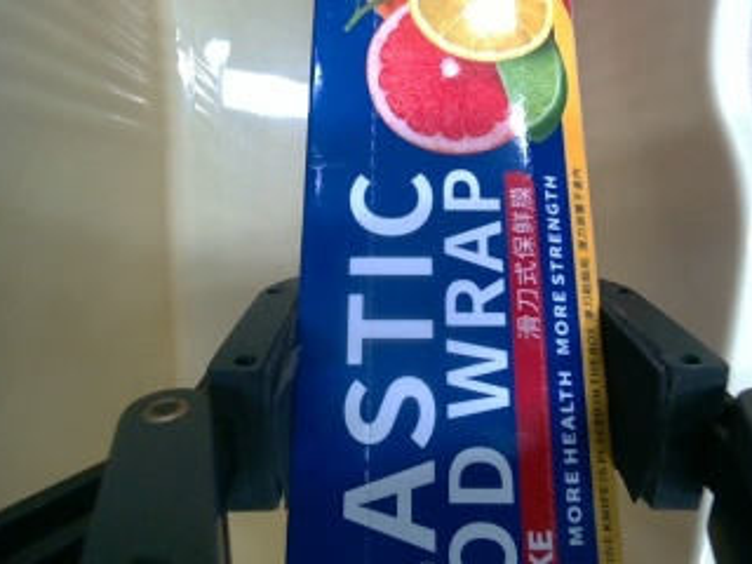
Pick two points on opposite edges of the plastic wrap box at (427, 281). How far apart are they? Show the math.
Real size ≈ 5.2 cm
Endpoints: (299, 281), (598, 281)
Apparent size = 598 - 299 = 299 px
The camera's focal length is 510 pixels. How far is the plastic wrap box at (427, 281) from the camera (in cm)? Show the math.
Distance from the camera = focal length × real size / apparent size = 510 × 5.2 / 299 = 8.9 cm
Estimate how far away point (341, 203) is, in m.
0.090
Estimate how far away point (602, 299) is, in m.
0.091
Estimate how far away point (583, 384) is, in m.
0.085
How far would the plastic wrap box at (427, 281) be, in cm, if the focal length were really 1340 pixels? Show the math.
Distance from the camera = focal length × real size / apparent size = 1340 × 5.2 / 299 = 23.3 cm
